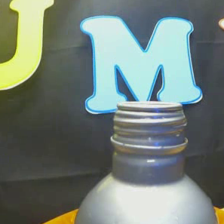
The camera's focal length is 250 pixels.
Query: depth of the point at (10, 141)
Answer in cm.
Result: ~57.8 cm
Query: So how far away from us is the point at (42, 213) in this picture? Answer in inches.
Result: ~22.8 in
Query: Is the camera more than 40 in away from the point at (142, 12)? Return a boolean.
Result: False
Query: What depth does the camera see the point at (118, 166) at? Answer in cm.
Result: ~9.6 cm
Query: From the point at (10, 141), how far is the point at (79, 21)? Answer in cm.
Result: ~39.7 cm
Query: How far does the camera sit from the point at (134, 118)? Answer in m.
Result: ~0.091 m
